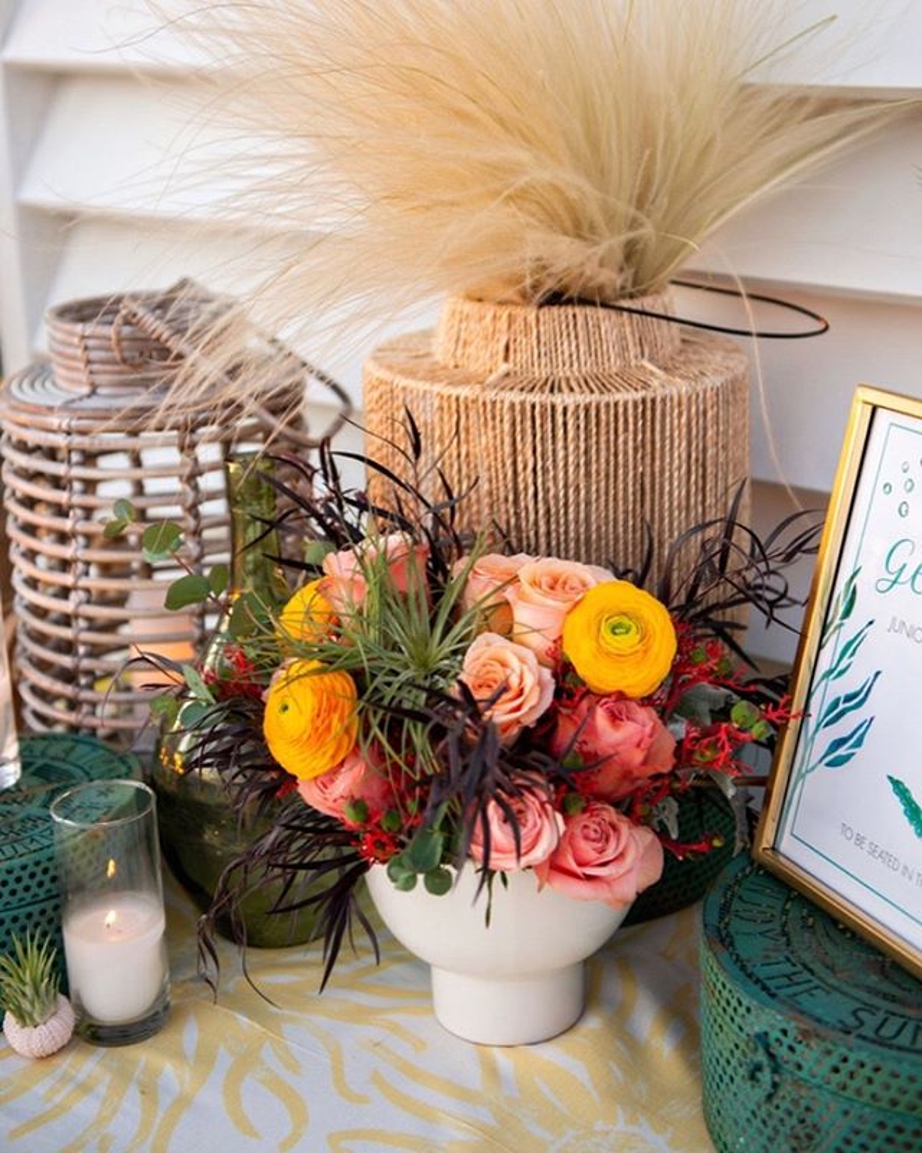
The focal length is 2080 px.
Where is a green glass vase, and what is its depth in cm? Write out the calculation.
Location: (203, 787)
Edge pixels: (221, 930), (242, 459)
Size in pixels = √((242 − 221)² + (930 − 459)²) = 471 px
Actual size ≈ 29.4 cm
Distance = focal length × actual size ÷ size in pixels = 2080 × 29.4 ÷ 471 = 129.8 cm
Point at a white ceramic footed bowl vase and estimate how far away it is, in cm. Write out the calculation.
Location: (500, 954)
Edge pixels: (379, 911), (584, 980)
Size in pixels = √((584 − 379)² + (980 − 911)²) = 216 px
Actual size ≈ 12.1 cm
Distance = focal length × actual size ÷ size in pixels = 2080 × 12.1 ÷ 216 = 116.5 cm
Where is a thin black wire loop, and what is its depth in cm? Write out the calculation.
Location: (726, 326)
Edge pixels: (548, 300), (827, 323)
Size in pixels = √((827 − 548)² + (323 − 300)²) = 280 px
Actual size ≈ 19.0 cm
Distance = focal length × actual size ÷ size in pixels = 2080 × 19.0 ÷ 280 = 141.1 cm
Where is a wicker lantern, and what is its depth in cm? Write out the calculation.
Location: (569, 424)
Edge pixels: (365, 389), (748, 453)
Size in pixels = √((748 − 365)² + (453 − 389)²) = 388 px
Actual size ≈ 23.6 cm
Distance = focal length × actual size ÷ size in pixels = 2080 × 23.6 ÷ 388 = 126.5 cm
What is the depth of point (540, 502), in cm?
125.6
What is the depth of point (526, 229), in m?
1.234
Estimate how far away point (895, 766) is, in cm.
111.4
